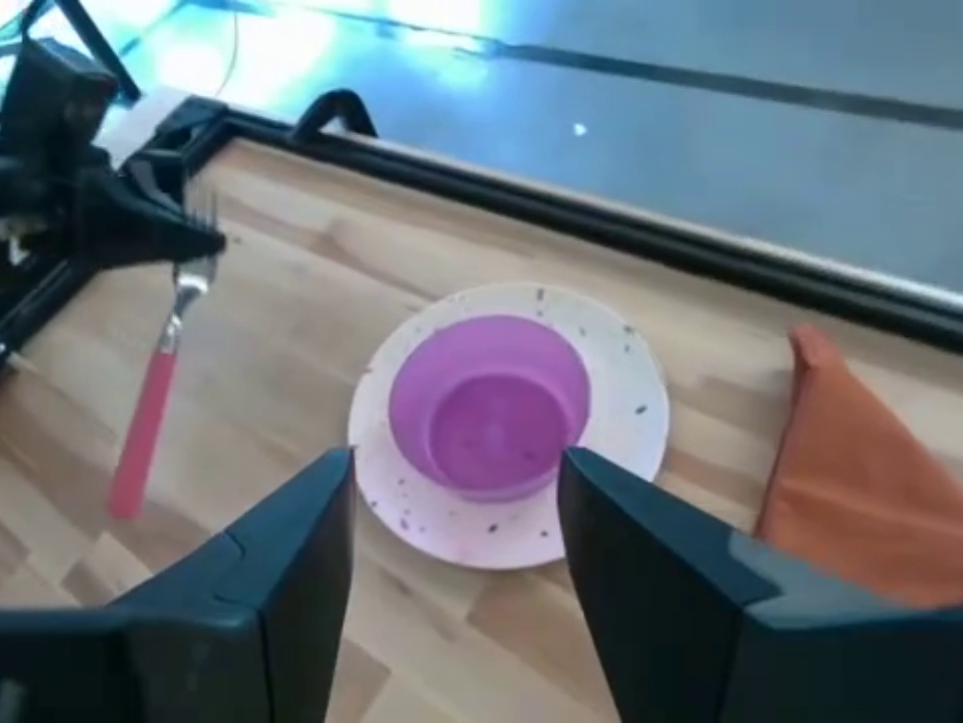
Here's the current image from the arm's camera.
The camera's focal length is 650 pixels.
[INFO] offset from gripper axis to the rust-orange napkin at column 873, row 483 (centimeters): 24.0 to the right; 12.3 down
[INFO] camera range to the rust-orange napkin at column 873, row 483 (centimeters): 34.1
